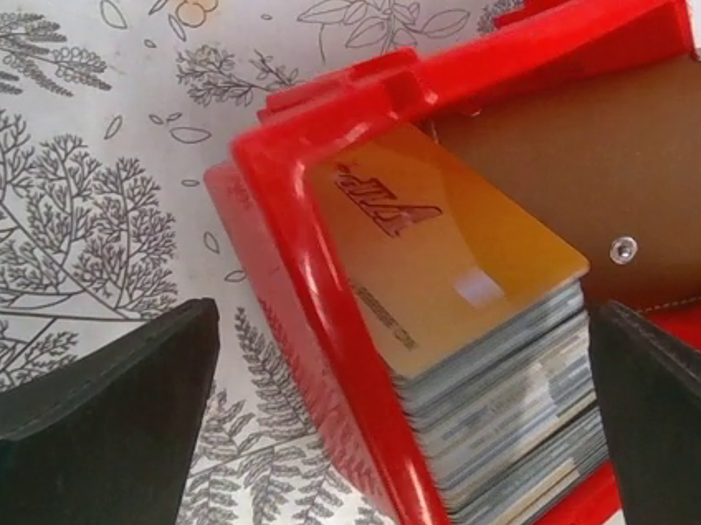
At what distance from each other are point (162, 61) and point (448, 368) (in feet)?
0.406

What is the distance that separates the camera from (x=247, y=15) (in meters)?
0.215

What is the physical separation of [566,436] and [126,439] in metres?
0.104

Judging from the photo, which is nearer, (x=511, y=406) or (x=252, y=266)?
(x=511, y=406)

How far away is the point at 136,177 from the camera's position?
204 millimetres

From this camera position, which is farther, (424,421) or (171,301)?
(171,301)

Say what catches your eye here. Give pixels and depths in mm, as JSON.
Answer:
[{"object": "brown card holder", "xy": [655, 160], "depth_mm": 209}, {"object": "gold-tan card", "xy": [447, 243], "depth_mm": 164}]

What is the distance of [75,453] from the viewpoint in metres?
0.091

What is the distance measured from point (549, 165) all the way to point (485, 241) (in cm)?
6.0

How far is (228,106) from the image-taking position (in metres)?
0.213

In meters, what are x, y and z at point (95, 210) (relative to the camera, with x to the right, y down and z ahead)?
(-0.069, -0.014, 0.200)

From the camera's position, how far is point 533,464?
0.536ft

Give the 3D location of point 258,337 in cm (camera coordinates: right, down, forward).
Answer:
(-2.7, 2.2, 21.7)

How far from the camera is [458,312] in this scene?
150 millimetres

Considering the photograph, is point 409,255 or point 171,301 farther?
point 171,301

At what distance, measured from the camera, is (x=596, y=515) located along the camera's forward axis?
17.2 centimetres

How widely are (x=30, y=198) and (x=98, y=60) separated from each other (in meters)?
0.042

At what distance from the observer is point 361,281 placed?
0.517ft
